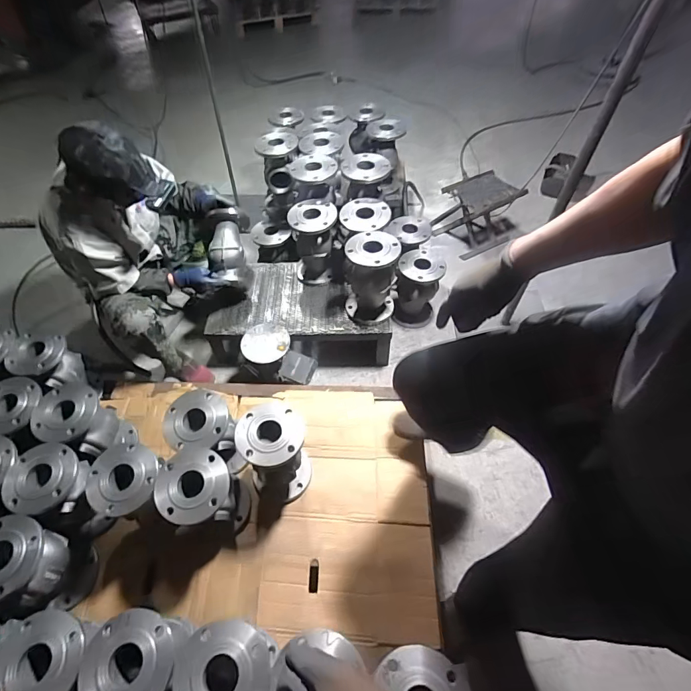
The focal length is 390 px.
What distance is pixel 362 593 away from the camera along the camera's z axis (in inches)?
39.75

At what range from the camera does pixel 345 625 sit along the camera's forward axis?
37.59 inches

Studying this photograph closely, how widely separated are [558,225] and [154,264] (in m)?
1.386

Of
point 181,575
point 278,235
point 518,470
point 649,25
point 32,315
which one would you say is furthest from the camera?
point 32,315

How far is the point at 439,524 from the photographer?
1.245 metres

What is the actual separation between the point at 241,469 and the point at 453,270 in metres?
1.428

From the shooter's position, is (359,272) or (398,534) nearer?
(398,534)

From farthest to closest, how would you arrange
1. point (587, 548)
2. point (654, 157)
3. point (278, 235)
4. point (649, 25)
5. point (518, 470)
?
point (278, 235) > point (518, 470) > point (649, 25) > point (587, 548) > point (654, 157)

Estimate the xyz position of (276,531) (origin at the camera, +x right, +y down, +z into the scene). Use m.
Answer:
(-0.203, 0.532, 1.091)

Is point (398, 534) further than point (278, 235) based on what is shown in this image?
No

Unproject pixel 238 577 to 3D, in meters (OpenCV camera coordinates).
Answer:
(-0.290, 0.616, 0.998)

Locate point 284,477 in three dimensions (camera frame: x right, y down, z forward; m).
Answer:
(-0.169, 0.355, 1.032)

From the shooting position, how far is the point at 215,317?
148.8cm

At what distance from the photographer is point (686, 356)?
300 millimetres

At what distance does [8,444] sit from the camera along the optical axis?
0.936 metres

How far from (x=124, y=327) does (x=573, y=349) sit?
115.4cm

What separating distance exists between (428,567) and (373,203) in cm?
115.8

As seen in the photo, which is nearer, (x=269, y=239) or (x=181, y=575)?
(x=181, y=575)

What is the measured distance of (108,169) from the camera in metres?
0.966

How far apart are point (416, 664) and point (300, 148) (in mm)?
1741

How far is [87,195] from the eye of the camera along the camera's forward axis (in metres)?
1.078

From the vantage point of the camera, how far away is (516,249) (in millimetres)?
576

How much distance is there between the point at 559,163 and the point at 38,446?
2791mm
